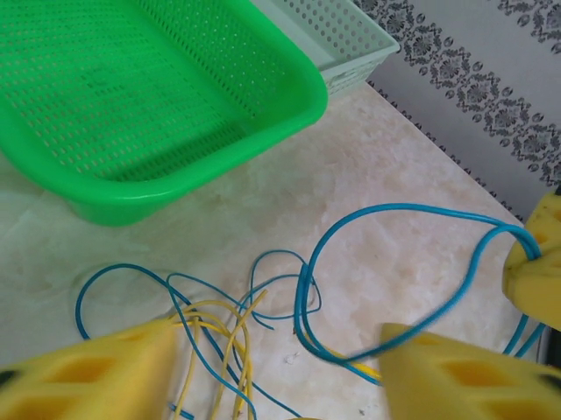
- If the gripper were to line up with the green basket located at (133,100), would it shift left or right?
- Left.
- The green basket located at (133,100): still ahead of the fingertips after they advance 20cm in the direction they face? (Y/N)
- Y.
- Vertically, in the tool's frame, how far is it from the tool tip's line to the green basket located at (133,100)? Roughly is fine.
- Up 2cm.
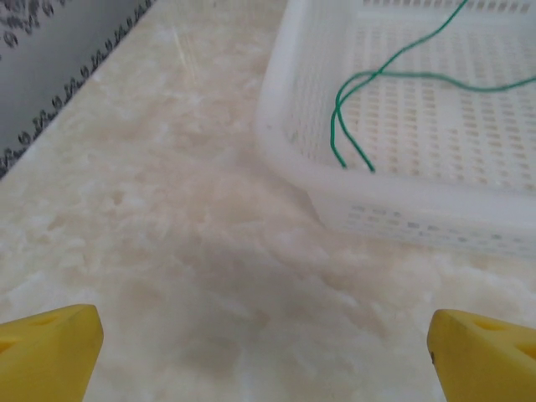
- If the gripper were to line up with the white basket located at (450,150), would it shift left or right?
- Right.
- The white basket located at (450,150): still ahead of the fingertips after they advance 13cm in the direction they face? (Y/N)
- Y.
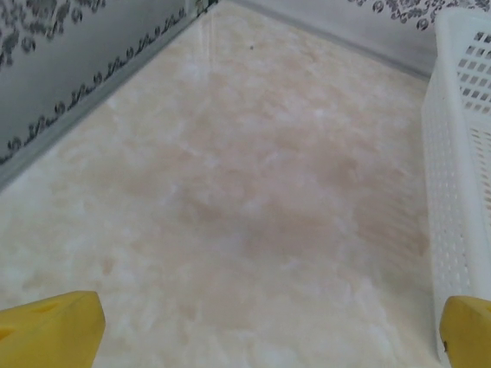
- If the gripper were to line up with the white basket located at (487,105), would it shift left or right?
- Right.
- The white basket located at (487,105): still ahead of the fingertips after they advance 10cm in the direction they face? (Y/N)
- Y.
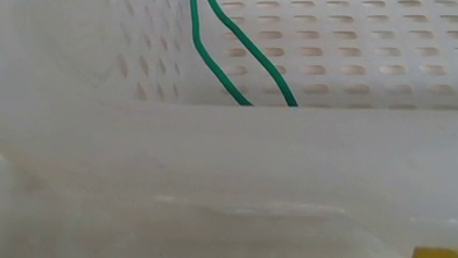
- If the gripper were to line up with the white basket located at (387,18), would it shift left or right?
- Right.
- The white basket located at (387,18): still ahead of the fingertips after they advance 9cm in the direction they face? (Y/N)
- Y.
